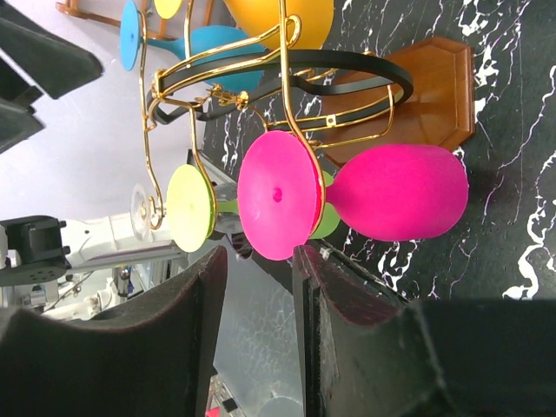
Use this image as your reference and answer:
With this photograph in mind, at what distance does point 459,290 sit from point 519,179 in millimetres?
136

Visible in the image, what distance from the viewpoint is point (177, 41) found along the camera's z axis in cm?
41.9

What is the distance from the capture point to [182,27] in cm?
75.4

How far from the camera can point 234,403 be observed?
2.685 ft

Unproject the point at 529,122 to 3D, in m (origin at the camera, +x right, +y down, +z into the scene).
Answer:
(0.239, -0.084, 0.321)

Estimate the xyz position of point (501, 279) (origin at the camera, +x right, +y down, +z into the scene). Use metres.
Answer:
(0.229, 0.069, 0.348)

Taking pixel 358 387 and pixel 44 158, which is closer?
pixel 358 387

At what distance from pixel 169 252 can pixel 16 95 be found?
65.4 cm

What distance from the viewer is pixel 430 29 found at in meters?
0.39

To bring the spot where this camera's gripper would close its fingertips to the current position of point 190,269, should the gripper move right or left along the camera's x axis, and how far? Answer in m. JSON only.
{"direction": "left", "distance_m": 0.020}

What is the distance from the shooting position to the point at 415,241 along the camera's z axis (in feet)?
1.38

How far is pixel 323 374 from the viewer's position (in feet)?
0.30

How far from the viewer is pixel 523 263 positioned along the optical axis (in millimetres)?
332

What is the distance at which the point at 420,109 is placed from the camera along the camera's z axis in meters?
0.39

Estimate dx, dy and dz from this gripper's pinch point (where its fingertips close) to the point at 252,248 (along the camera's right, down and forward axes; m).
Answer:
(-0.047, 0.059, 0.568)

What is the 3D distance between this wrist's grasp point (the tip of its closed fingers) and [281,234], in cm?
4.8

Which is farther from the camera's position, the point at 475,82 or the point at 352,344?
the point at 475,82

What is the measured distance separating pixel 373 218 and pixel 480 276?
0.682ft

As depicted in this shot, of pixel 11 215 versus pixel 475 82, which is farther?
pixel 11 215

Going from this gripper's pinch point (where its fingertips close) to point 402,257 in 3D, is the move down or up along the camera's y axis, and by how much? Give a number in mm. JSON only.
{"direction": "down", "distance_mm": 42}

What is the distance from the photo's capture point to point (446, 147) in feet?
1.22

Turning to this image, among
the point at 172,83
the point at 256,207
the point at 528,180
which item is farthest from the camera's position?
the point at 528,180

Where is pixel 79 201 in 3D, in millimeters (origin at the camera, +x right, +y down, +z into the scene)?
(-476, -25, 811)

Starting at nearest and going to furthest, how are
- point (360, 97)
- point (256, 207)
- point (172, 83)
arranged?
point (256, 207), point (172, 83), point (360, 97)

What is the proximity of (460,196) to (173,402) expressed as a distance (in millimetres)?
242

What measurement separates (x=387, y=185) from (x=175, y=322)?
0.19 m

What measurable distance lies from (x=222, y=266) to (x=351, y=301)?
0.08 m
